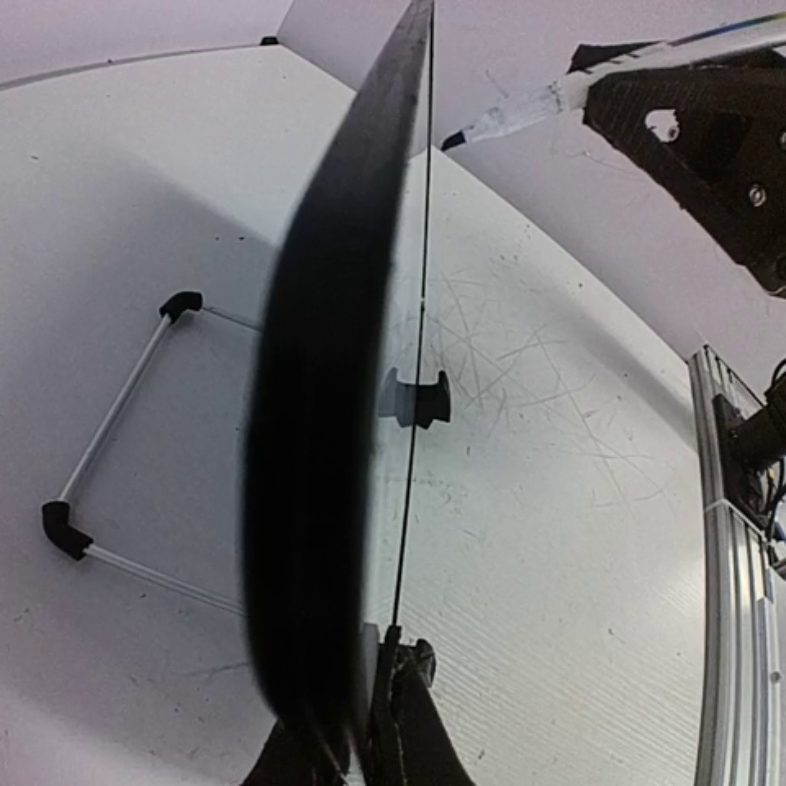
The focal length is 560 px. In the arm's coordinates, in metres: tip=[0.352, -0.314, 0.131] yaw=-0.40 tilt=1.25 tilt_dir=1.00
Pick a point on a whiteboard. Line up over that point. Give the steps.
Whiteboard: pixel (187, 442)
Spot straight below the gripper: (207, 732)
Gap right in the image ≈ -0.028 m
Gap up in the image ≈ 0.128 m
Image right, in the arm's axes = (cos(yaw), sin(yaw)) = (cos(-0.40), sin(-0.40)) = (0.921, -0.389)
Image up, in the arm's axes = (-sin(yaw), cos(yaw)) = (0.389, 0.921)
Move = gap right · image right + gap up · image up = -0.028 · (0.921, -0.389) + 0.128 · (0.389, 0.921) = (0.024, 0.129) m
Target = tip + move = (0.352, -0.314) + (0.024, 0.129) = (0.376, -0.185) m
Distance to move = √(0.024² + 0.129²) = 0.131 m
Lined up before the move (within 0.02 m)? 0.131 ≥ 0.02, so no
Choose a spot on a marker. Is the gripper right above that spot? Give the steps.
Marker: pixel (572, 99)
Spot straight below the gripper: (207, 732)
Gap right in the image ≈ 0.022 m
Gap up in the image ≈ 0.117 m
Image right, in the arm's axes = (cos(yaw), sin(yaw)) = (cos(-0.40), sin(-0.40)) = (0.921, -0.389)
Image up, in the arm's axes = (-sin(yaw), cos(yaw)) = (0.389, 0.921)
Move = gap right · image right + gap up · image up = 0.022 · (0.921, -0.389) + 0.117 · (0.389, 0.921) = (0.066, 0.099) m
Target = tip + move = (0.352, -0.314) + (0.066, 0.099) = (0.418, -0.215) m
Distance to move = √(0.066² + 0.099²) = 0.119 m
Lined up (within 0.02 m)? 0.119 ≥ 0.02, so no
